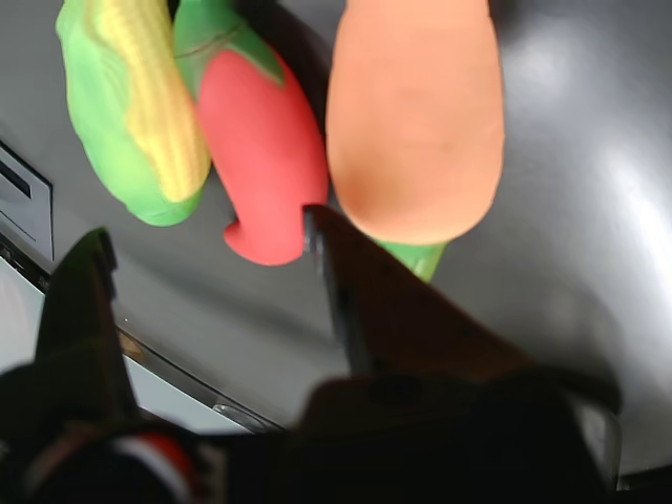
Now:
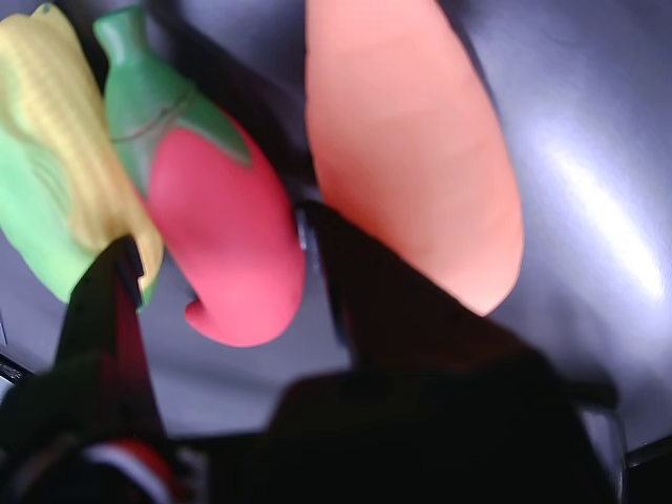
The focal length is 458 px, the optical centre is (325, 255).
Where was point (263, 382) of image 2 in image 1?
[305, 314]
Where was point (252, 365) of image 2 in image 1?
[298, 294]
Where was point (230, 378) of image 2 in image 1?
[278, 306]
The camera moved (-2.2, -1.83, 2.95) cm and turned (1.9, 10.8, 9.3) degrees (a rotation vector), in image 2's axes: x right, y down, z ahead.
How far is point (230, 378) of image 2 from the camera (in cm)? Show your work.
In image 1: (278, 306)
Lens distortion: too large to triangulate
Depth by eye ≈ 23.6 cm
